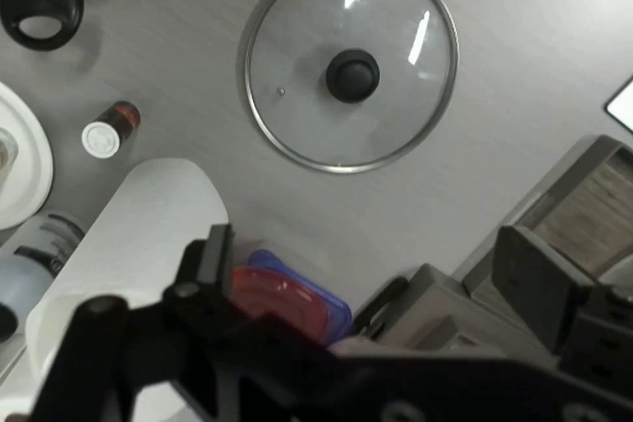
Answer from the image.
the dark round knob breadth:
58 mm
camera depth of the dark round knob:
520 mm
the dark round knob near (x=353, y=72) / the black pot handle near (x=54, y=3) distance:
305 mm
